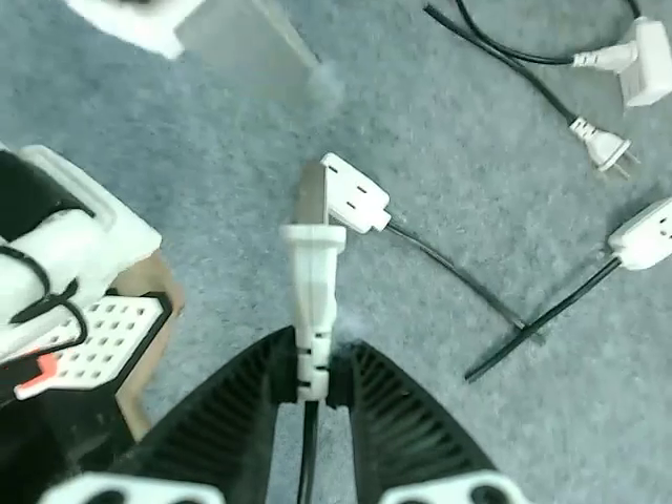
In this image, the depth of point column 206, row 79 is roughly 0.30 metres.
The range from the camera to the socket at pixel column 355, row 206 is 0.29 metres.
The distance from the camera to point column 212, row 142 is 0.30 metres.
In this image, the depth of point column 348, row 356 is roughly 0.12 metres.
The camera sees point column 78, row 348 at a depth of 0.26 metres.
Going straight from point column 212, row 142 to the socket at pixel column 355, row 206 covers 0.10 metres.
